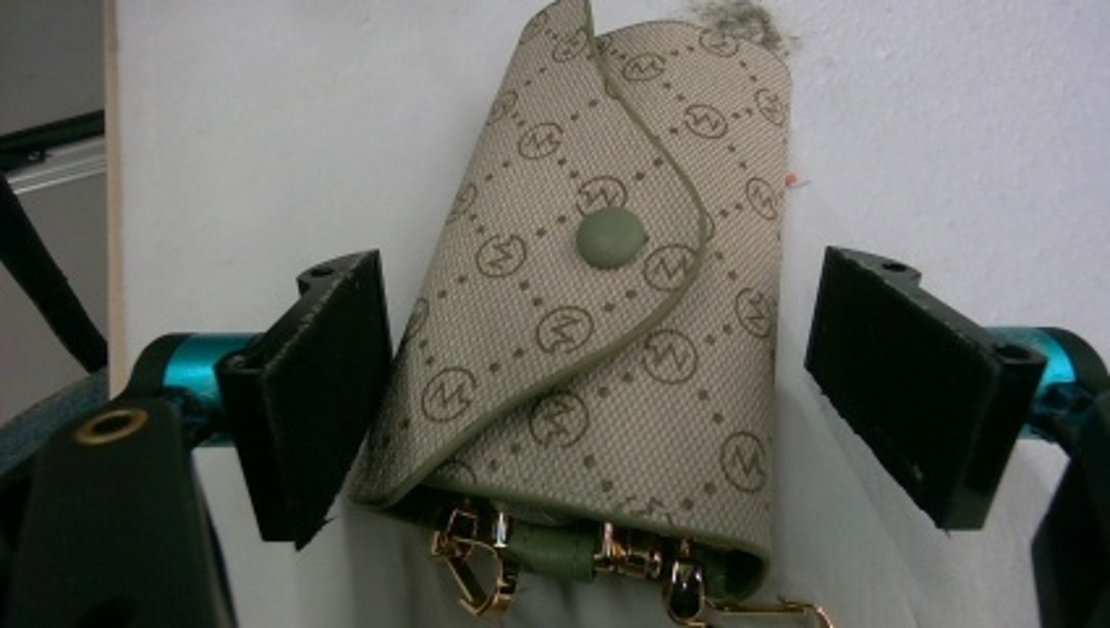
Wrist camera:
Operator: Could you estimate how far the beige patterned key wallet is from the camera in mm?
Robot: 81mm
